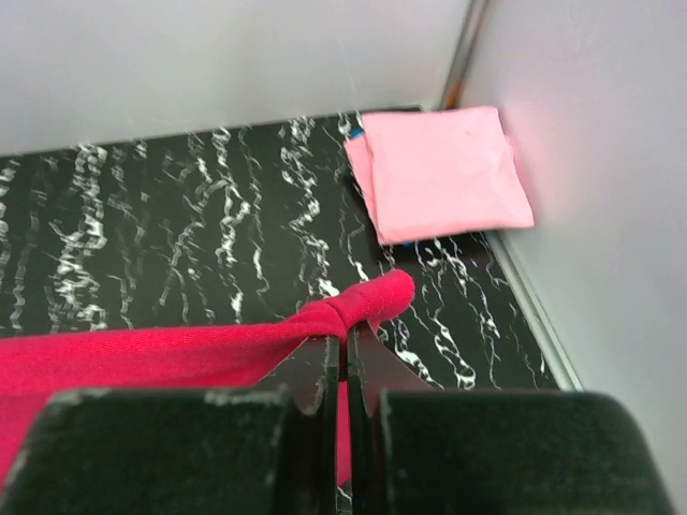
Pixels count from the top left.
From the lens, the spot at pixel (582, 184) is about 0.515 m away.
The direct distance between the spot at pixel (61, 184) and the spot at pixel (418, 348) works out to 0.601 m.
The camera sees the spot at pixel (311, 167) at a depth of 0.704 m.
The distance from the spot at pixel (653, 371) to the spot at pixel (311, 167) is 0.544 m.
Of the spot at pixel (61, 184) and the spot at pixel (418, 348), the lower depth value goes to the spot at pixel (418, 348).
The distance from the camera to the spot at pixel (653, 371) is 0.461 m.
